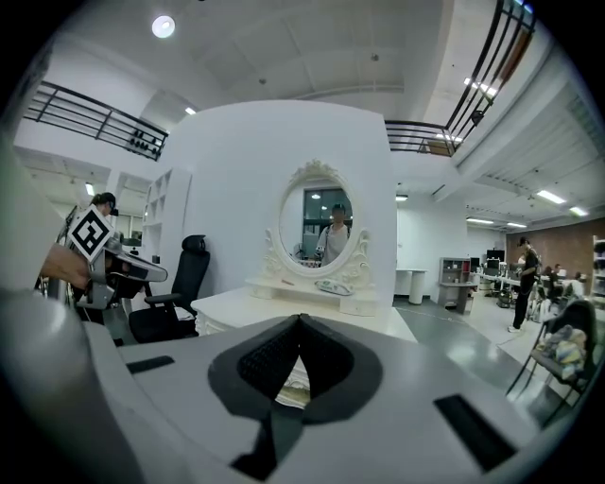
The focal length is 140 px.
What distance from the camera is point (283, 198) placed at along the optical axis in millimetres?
877

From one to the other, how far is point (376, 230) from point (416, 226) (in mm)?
3108

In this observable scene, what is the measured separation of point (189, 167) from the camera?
1.37 m

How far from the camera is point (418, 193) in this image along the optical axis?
9.033 ft

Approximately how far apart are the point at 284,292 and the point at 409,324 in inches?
88.79

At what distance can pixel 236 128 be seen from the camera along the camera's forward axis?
109.9cm

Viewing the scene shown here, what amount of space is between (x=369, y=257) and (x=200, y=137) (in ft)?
7.37

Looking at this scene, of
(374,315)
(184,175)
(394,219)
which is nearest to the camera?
(374,315)

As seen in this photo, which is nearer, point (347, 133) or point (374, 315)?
point (374, 315)

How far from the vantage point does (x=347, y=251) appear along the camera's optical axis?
722 millimetres

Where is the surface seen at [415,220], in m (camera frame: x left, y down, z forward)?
(-2.663, -0.599, 2.777)

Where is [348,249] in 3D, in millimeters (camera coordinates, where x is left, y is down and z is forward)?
(-247, 14, 722)

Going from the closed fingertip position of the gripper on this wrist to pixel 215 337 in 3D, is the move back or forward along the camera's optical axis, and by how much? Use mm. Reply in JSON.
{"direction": "back", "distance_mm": 40}

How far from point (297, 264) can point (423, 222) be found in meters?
3.49

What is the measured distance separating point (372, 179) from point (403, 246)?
2.93 meters

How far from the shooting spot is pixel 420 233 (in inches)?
107.34

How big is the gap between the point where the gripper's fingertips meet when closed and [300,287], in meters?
0.64

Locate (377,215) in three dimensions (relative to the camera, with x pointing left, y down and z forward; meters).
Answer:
(-0.404, -0.165, 0.690)

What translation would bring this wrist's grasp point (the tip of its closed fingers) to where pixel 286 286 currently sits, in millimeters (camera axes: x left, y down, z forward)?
(66, 162, 637)

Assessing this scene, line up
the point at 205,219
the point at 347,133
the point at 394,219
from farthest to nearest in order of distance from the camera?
the point at 205,219, the point at 347,133, the point at 394,219

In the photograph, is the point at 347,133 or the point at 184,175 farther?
the point at 184,175

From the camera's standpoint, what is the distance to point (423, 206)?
2.71 m

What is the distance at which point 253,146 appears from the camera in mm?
997

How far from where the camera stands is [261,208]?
934 millimetres

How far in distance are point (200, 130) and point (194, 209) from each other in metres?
1.14

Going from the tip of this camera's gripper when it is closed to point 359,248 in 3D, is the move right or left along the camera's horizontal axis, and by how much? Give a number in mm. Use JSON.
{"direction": "right", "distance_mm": 309}
